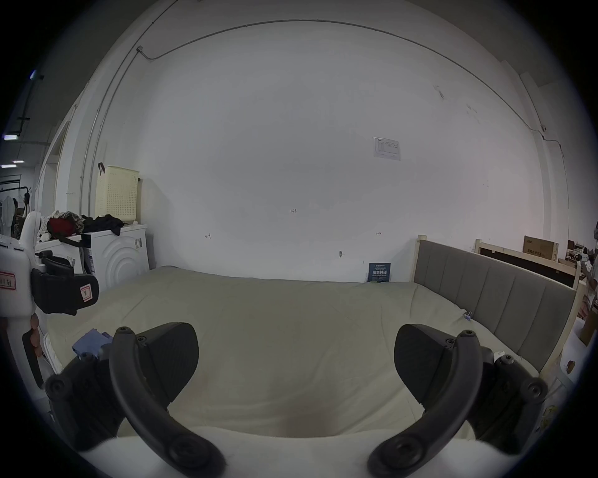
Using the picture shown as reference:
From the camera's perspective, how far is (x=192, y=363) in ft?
0.226

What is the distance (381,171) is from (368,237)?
490 mm

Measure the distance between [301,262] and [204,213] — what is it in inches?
31.60

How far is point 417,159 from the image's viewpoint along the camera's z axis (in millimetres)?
1090

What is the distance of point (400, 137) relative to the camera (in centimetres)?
107.2

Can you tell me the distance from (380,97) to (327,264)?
4.629ft

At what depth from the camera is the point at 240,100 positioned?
1065 millimetres

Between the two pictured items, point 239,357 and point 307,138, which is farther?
point 307,138

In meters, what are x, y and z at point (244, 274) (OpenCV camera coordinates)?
(-0.401, 0.255, 1.239)

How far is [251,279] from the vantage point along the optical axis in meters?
1.120

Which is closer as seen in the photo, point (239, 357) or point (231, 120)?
point (239, 357)

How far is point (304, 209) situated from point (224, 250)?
2.138 feet

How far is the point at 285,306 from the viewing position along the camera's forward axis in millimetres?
803

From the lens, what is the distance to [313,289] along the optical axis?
1.011m

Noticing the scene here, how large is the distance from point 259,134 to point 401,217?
1190 millimetres

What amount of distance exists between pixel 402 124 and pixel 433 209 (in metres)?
0.725

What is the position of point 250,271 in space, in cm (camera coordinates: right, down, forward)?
(-35.3, 23.0, 123.5)

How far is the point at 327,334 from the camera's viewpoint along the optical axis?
1.944ft

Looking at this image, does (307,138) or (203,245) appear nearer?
(307,138)

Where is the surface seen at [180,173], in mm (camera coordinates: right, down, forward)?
(-959, -536, 1160)

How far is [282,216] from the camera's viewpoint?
1183 mm
